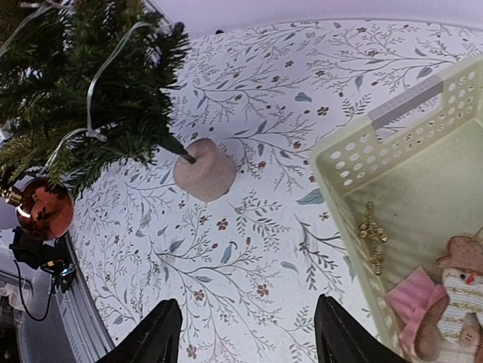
To drag the tree located at (50, 62) across to the pale green perforated basket located at (419, 175), does it go up or down in the image?
a. up b. down
Answer:
b
Where the pale green perforated basket located at (419, 175) is the reference, is the tree located at (50, 62) right or left of it in the photo?
a. right b. left
Answer:
b
